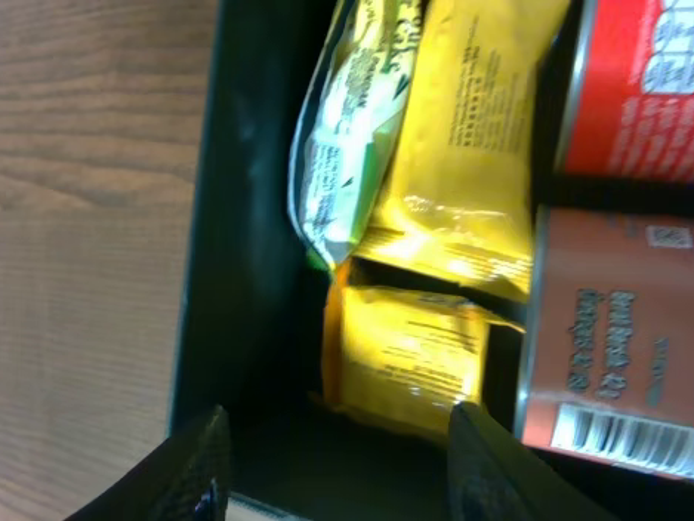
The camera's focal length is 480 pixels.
In the end effector frame, the vertical misalignment between the approach axis and the long yellow packet at (450, 222) is 2 cm up.
The side of the gripper that the container at (665, 390) is on is the right.
The fingertips would come level with the long yellow packet at (450, 222) after a forward move of 8 cm.
To center on the long yellow packet at (450, 222), the arm must translate right.
